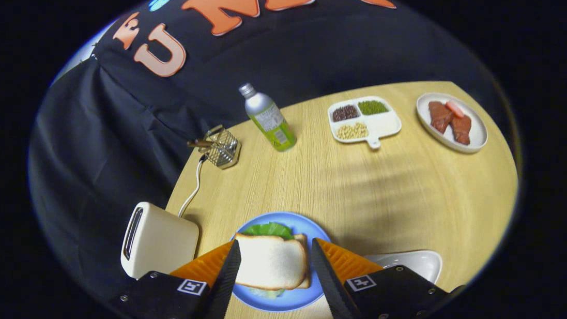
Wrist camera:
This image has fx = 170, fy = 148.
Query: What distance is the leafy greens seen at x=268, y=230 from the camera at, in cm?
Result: About 26.6 cm
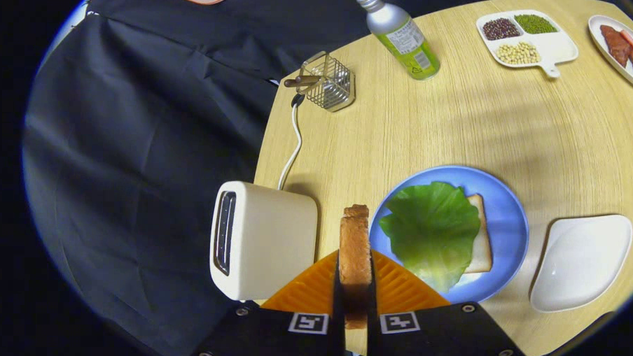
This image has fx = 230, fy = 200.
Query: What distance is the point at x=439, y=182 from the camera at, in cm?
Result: About 25.7 cm
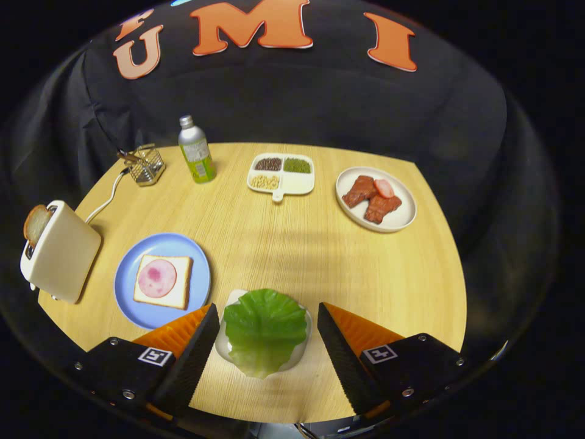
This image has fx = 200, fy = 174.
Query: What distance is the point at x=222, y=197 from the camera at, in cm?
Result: About 43.8 cm
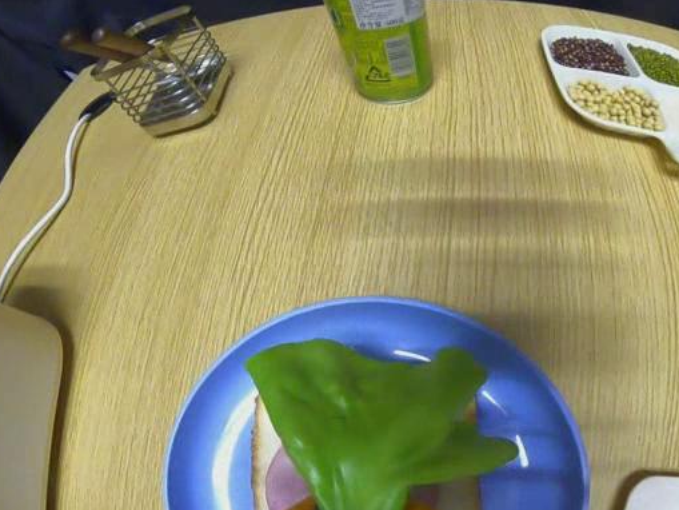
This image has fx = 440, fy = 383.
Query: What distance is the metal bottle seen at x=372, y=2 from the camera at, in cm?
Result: About 22.8 cm
